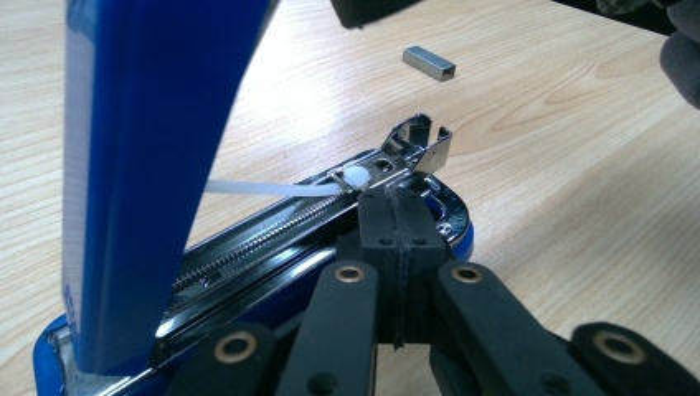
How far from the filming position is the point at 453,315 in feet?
0.200

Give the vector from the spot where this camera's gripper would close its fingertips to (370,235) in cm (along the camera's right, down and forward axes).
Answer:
(-0.5, 0.1, -3.4)

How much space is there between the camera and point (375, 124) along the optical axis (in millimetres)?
189

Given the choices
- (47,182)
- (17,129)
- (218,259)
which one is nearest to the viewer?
(218,259)

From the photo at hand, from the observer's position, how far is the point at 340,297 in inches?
2.44

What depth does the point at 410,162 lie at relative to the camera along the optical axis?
0.102m

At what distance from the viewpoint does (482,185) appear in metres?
0.157

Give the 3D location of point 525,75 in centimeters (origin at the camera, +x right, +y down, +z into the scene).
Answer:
(11.4, -8.0, 23.3)

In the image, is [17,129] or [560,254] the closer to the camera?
[560,254]

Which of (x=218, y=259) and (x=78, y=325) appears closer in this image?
(x=78, y=325)

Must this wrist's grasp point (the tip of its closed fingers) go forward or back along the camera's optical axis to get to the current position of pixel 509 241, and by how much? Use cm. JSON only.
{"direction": "forward", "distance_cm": 2.2}

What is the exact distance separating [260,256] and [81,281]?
4.3cm

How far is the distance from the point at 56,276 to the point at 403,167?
0.122m

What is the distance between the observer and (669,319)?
11.4 cm

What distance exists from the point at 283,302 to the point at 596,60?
28.0cm

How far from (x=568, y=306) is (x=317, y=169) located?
10.9 cm

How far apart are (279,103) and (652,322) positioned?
0.187 meters

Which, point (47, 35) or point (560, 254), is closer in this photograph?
point (560, 254)

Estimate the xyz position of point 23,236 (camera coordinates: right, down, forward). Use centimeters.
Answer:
(-12.1, 1.4, 13.2)

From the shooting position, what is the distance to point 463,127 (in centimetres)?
18.8

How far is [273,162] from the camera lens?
6.51 inches

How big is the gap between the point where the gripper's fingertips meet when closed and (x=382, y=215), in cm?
2.6

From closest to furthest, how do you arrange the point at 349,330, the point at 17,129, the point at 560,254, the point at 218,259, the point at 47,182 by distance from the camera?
the point at 349,330 < the point at 218,259 < the point at 560,254 < the point at 47,182 < the point at 17,129

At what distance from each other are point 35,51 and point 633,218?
0.359 meters

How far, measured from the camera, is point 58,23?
276mm

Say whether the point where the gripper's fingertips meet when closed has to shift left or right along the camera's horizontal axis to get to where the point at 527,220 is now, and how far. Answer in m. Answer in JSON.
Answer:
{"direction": "right", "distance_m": 0.061}

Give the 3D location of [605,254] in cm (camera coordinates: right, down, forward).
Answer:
(9.4, 2.1, 13.2)
